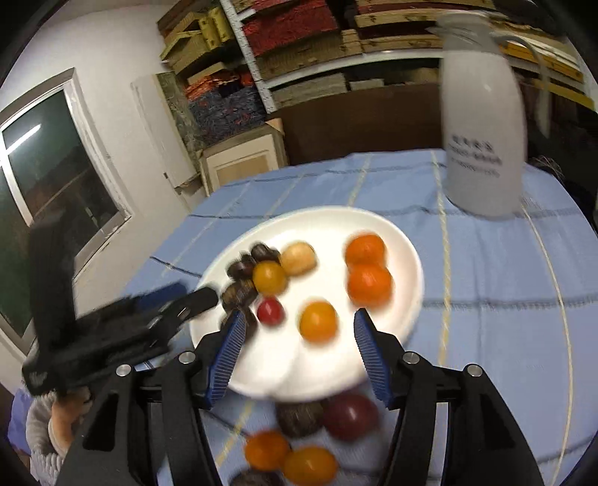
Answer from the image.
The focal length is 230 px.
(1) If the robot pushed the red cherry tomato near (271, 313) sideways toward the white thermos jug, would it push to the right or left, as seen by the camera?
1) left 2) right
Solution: 2
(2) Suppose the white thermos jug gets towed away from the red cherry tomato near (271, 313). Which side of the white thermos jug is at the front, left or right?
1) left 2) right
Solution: 2
